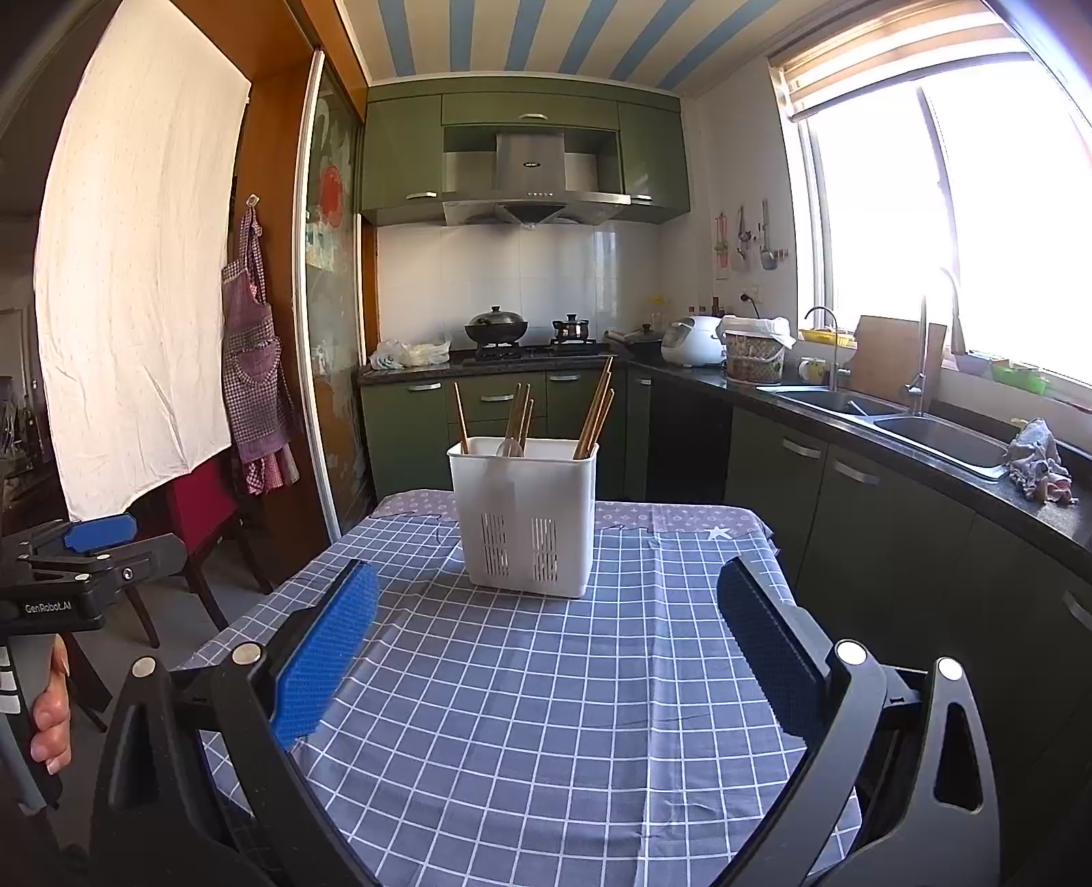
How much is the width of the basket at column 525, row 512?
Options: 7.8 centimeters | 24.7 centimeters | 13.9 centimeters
13.9 centimeters
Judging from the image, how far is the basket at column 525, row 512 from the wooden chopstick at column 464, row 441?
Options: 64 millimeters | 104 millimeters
104 millimeters
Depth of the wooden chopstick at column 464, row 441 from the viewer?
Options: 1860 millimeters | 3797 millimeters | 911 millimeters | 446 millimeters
446 millimeters
